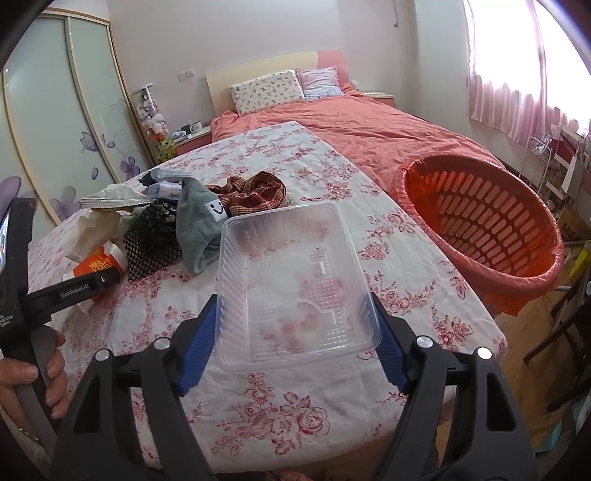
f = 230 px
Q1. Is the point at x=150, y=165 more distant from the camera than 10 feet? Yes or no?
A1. No.

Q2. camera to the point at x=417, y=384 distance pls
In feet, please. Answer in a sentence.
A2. It's roughly 0.2 feet from the lens.

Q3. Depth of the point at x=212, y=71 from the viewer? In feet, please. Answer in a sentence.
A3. It's 5.7 feet away.

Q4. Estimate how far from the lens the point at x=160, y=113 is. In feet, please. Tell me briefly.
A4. Maybe 6.0 feet.

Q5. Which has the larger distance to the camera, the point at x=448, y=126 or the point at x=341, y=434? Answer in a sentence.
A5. It would be the point at x=448, y=126.

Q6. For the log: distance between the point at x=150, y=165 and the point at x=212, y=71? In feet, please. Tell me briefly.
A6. Looks like 4.0 feet.

